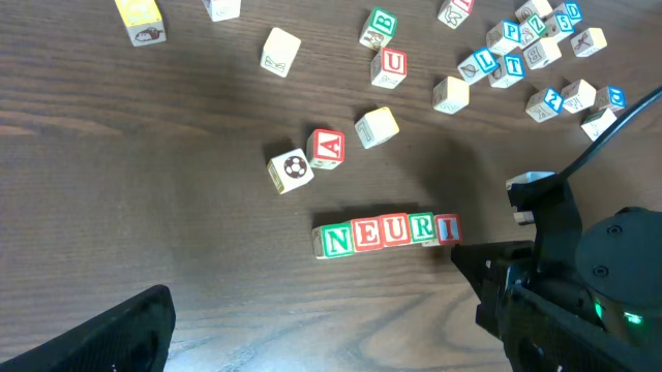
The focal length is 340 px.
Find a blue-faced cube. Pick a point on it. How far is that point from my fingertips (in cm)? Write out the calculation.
Where the fingertips would meet: pixel (330, 305), depth ≈ 9.5 cm
Blue-faced cube: pixel (509, 73), depth ≈ 42.5 cm
Forward = object depth - fingertip depth = 42.5 - 9.5 = 33.0 cm
Right of the fingertips ≈ 22.5 cm
Down from the fingertips ≈ -17.8 cm
Distance = sqrt(forward^2 + right^2 + down^2) = sqrt(33.0^2 + 22.5^2 + (-17.8)^2) = 43.7 cm
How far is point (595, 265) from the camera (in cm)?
18.5
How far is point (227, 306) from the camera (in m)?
0.288
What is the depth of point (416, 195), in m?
0.374
